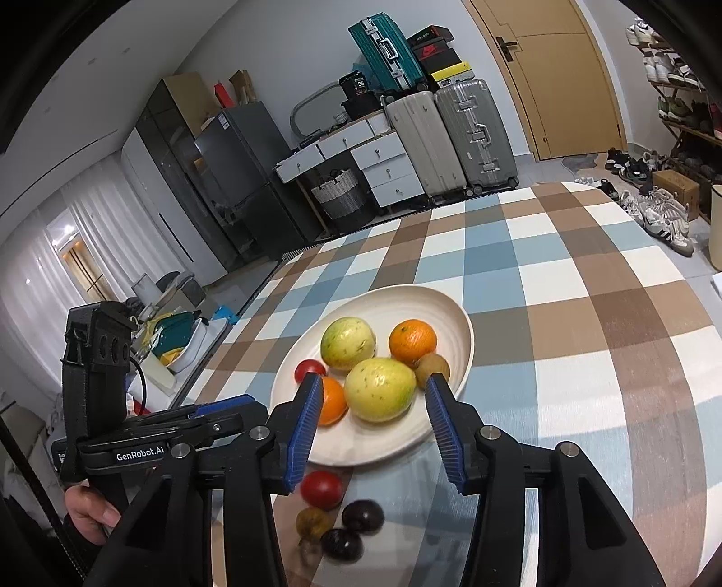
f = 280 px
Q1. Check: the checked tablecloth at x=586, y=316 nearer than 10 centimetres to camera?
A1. No.

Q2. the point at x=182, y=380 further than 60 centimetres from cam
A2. Yes.

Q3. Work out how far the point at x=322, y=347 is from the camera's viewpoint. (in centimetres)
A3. About 26.9 centimetres.

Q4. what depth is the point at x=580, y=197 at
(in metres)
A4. About 0.349 metres.

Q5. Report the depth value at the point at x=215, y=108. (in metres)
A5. About 1.963 metres.

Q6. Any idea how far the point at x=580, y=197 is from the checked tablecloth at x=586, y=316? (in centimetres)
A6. About 29.3 centimetres.

